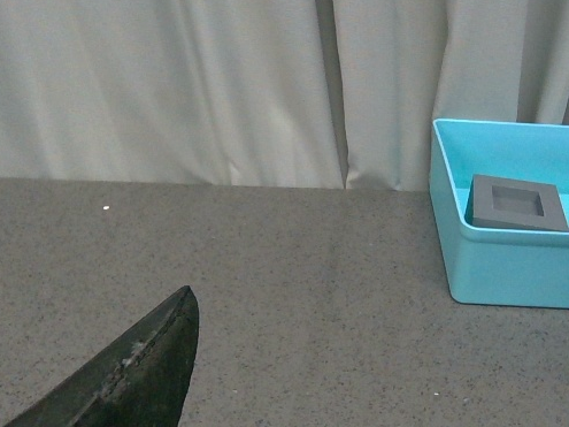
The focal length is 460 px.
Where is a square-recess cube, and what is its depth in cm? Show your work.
Pixel: (500, 203)
Edge pixels: (467, 198), (563, 212)
Size in pixels = sqrt((563 - 467)^2 + (212 - 198)^2) = 97 px
Actual size: about 9.5 cm
Distance = focal length * actual size / size in pixels = 460 * 9.5 / 97 = 45.1 cm
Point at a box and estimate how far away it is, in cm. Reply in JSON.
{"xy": [496, 266], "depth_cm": 43.0}
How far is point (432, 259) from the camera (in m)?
0.53
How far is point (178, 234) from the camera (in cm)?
55.3
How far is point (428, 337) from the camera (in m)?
0.43
